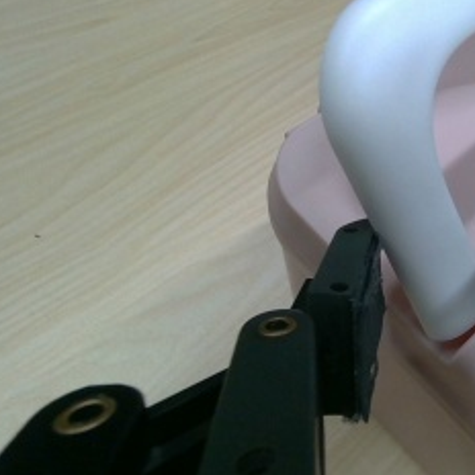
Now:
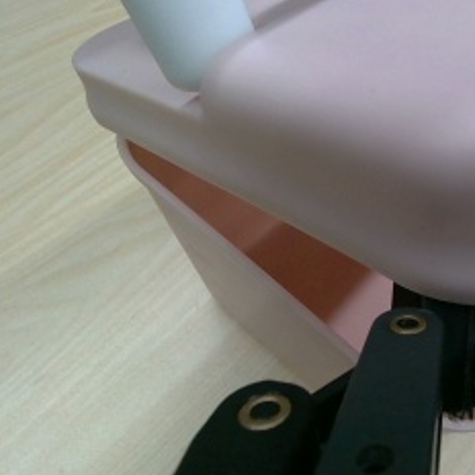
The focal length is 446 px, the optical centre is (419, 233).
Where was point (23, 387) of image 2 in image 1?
hidden
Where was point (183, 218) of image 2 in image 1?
hidden
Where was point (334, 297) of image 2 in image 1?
hidden
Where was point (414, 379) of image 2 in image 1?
on the gripper
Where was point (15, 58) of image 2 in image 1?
[123, 87]
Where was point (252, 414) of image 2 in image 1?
on the gripper
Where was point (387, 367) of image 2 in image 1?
on the gripper
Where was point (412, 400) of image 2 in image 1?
on the gripper
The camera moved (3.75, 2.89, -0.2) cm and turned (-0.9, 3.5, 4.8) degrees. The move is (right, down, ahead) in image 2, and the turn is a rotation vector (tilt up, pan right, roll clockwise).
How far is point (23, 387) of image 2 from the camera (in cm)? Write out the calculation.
Same point in image 1: hidden, so can't triangulate
Depth by eye ≈ 20.9 cm
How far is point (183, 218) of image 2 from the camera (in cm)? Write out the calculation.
Same point in image 1: hidden, so can't triangulate
Depth by eye ≈ 13.9 cm
